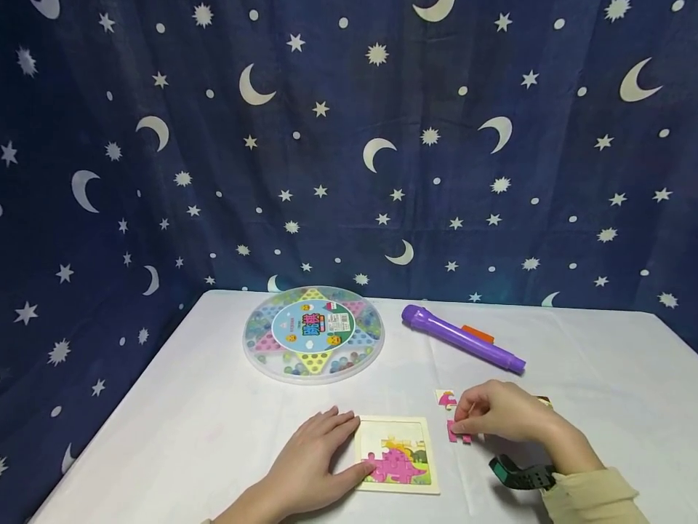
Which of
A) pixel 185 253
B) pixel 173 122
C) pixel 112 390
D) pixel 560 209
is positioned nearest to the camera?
pixel 112 390

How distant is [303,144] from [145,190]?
0.309 metres

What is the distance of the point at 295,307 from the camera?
0.741m

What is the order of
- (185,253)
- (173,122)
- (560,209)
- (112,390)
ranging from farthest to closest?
(185,253), (560,209), (173,122), (112,390)

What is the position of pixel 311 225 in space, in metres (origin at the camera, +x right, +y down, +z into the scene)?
(-0.082, -0.087, 0.725)

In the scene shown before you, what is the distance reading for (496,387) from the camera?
0.475m

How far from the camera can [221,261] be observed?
801 millimetres

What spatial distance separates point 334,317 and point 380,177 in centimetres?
32.8

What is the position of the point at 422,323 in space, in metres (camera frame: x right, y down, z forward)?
(0.146, 0.136, 0.688)

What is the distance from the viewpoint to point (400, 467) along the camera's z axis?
0.464m

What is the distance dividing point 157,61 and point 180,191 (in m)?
0.253

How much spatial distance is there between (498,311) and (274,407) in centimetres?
50.9

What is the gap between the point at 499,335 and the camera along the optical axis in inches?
26.58

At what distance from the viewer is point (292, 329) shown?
0.678 m

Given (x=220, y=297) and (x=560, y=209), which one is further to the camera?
(x=220, y=297)

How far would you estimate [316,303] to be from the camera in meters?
0.755

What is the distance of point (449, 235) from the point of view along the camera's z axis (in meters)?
0.719

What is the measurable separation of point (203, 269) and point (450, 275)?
22.85 inches

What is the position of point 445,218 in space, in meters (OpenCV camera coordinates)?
(0.195, -0.099, 0.703)

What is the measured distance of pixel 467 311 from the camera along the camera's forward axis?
0.747m

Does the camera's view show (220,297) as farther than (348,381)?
Yes

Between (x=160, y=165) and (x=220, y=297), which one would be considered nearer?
(x=160, y=165)

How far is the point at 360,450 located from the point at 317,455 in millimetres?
89
